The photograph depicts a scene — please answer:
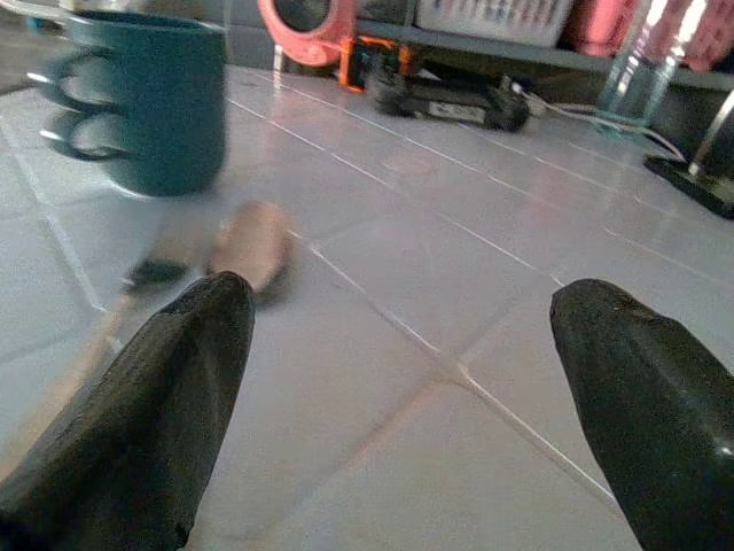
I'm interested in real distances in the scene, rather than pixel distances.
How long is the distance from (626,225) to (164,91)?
1.055 ft

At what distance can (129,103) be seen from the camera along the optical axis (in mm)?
232

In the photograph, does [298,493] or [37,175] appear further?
[37,175]

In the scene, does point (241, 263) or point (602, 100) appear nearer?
point (241, 263)

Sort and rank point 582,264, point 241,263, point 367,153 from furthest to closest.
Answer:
point 367,153
point 582,264
point 241,263

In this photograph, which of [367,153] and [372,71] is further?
[372,71]

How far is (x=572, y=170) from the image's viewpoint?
0.451m

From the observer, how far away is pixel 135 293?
0.187m

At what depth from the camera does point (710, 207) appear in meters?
0.412

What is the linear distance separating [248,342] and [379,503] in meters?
0.061

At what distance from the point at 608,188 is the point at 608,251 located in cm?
15.0

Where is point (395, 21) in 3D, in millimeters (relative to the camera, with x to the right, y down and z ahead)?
(42, -357, 669)

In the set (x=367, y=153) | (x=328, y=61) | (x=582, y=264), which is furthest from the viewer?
(x=328, y=61)

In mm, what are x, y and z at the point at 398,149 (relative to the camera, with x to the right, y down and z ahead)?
(30, -108, 424)

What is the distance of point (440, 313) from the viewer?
0.208 metres

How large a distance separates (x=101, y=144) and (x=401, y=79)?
15.15 inches

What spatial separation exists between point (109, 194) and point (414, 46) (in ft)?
1.850

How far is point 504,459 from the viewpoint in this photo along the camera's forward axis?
14.3 cm

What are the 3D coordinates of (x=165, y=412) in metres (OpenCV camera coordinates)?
(-0.027, 0.019, 0.062)

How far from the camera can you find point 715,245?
1.113 feet

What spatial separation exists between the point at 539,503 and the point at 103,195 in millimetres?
261

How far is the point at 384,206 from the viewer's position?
1.008 feet

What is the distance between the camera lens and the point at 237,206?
27.3 cm
